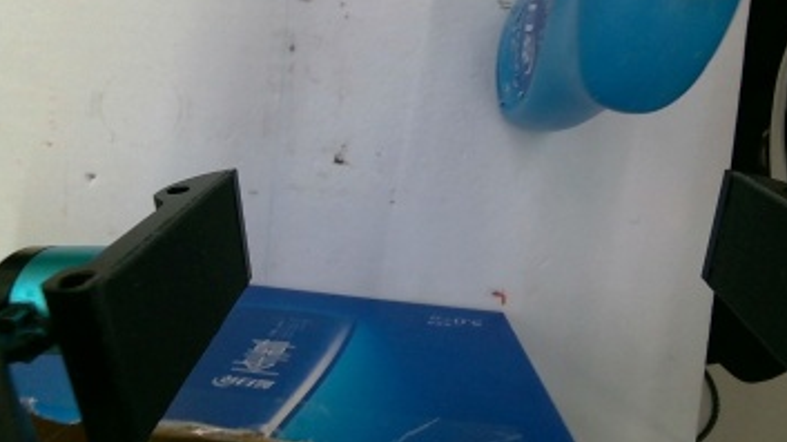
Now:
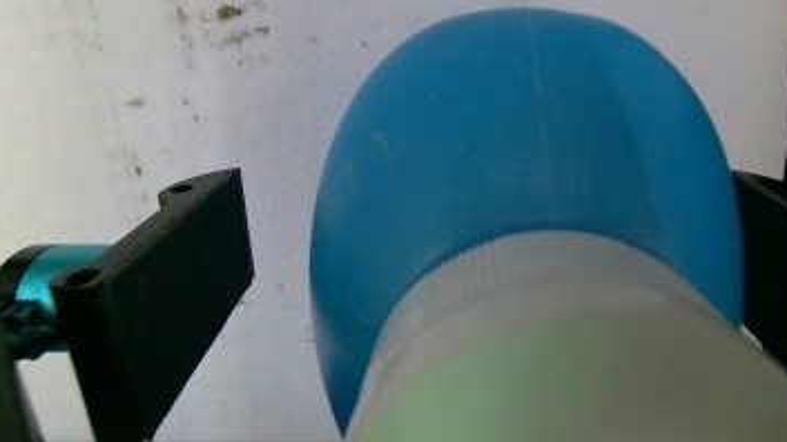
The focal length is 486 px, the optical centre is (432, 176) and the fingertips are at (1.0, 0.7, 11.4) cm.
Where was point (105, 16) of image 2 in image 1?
out of view
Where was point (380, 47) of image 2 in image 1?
out of view
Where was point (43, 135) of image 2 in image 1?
[227, 10]
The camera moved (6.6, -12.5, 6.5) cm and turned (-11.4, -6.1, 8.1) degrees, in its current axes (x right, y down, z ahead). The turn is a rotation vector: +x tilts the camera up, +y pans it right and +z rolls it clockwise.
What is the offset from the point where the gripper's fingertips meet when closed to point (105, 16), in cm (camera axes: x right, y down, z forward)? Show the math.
Same point in image 1: out of view, so can't triangulate
Estimated depth: about 20.8 cm
Right of the camera: about -14.2 cm
Down from the camera: about -6.9 cm
From the fingertips = (right, down, depth) - fingertips = (-14.2, -6.9, 20.8) - (1.0, 0.7, 11.4) = (-15.2, -7.6, 9.4) cm
Would the fingertips close on that exact spot? no
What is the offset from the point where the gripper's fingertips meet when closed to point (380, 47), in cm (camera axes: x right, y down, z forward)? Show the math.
Same point in image 1: out of view, so can't triangulate
Estimated depth: about 20.8 cm
Right of the camera = (x - centre x) * depth / focal length = (380 - 432) * 20.8 / 486 = -2.2 cm
Down from the camera = (y - centre y) * depth / focal length = (47 - 176) * 20.8 / 486 = -5.5 cm
From the fingertips = (right, down, depth) - fingertips = (-2.2, -5.5, 20.8) - (1.0, 0.7, 11.4) = (-3.2, -6.2, 9.4) cm
Would the fingertips close on that exact spot? no
